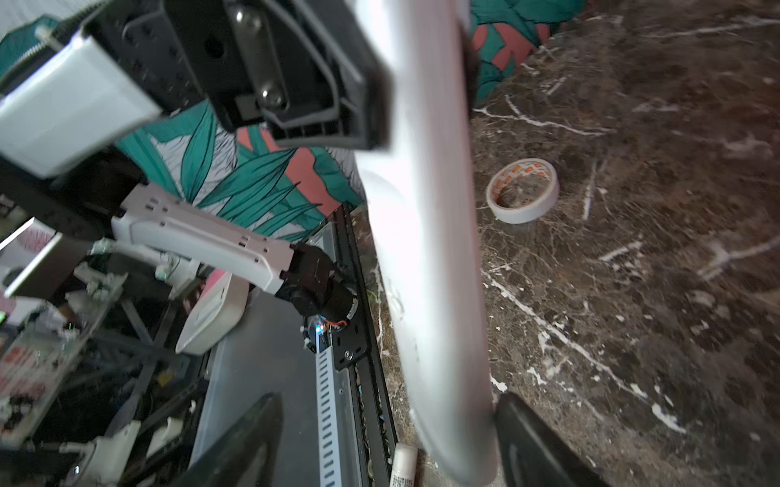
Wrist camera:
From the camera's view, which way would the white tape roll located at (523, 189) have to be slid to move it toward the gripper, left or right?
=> left
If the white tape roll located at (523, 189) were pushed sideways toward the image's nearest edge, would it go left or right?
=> right
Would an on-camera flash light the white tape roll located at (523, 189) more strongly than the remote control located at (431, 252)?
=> no
